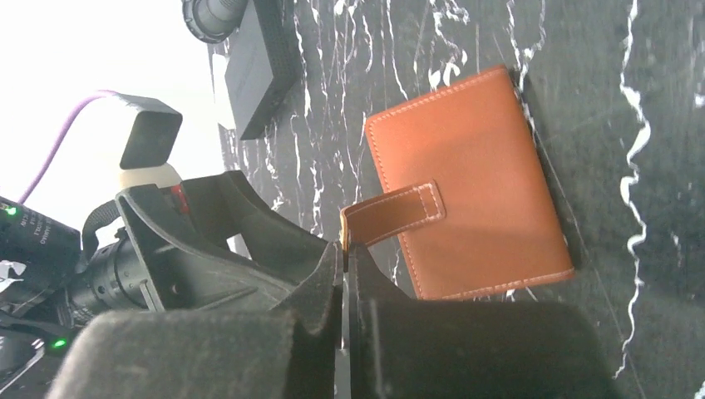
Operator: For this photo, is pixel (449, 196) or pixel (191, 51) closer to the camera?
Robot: Pixel (449, 196) sits closer.
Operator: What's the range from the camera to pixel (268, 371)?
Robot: It's about 3.0 centimeters away.
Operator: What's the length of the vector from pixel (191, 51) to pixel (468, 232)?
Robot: About 70.2 centimeters.
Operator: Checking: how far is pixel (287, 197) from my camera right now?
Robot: Its depth is about 44.8 centimeters.
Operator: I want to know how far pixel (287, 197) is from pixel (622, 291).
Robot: ~35.8 centimeters
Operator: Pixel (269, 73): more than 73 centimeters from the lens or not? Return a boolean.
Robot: false
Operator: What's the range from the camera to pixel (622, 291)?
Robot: Close to 15.2 centimeters.
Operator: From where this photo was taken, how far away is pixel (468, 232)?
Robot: Roughly 17.8 centimeters.
